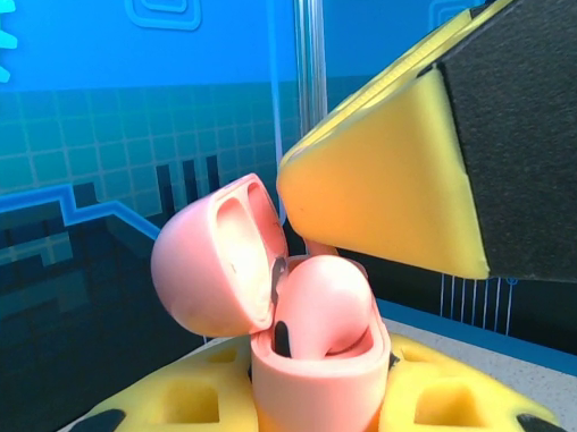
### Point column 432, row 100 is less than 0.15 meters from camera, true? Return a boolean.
True

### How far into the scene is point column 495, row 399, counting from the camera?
0.063 meters.

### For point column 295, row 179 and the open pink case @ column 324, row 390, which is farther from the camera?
Point column 295, row 179.

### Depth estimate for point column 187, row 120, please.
0.643 meters.

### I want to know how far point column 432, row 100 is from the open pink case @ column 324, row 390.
0.044 meters.

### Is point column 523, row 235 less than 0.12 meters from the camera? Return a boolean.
True

